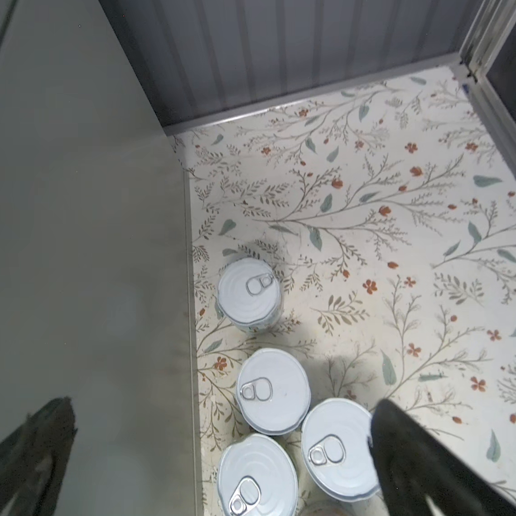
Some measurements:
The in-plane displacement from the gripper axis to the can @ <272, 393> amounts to 5 centimeters to the right and 18 centimeters down.
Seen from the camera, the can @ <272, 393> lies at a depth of 31 centimeters.
